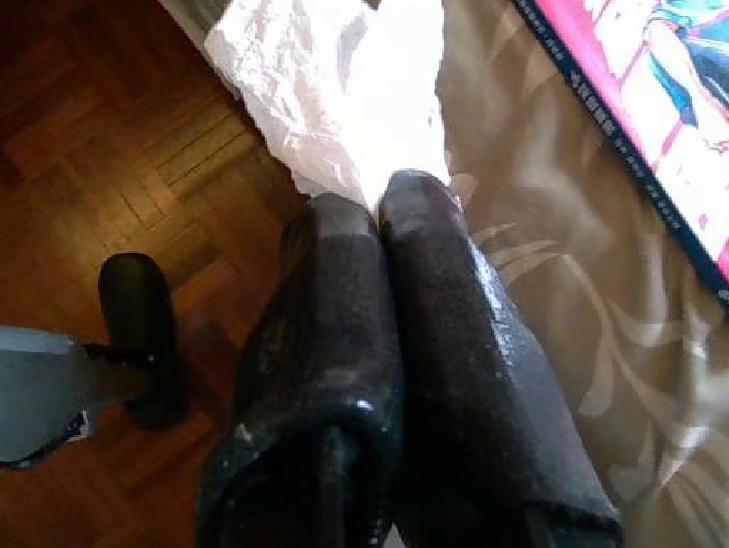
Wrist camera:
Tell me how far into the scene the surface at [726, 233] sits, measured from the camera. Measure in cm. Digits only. 22.3
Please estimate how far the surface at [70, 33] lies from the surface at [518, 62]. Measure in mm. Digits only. 595
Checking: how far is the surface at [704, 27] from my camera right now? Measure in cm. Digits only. 21.2
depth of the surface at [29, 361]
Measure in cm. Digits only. 38.2
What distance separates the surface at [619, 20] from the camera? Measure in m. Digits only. 0.211
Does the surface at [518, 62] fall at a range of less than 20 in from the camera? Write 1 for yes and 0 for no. 1
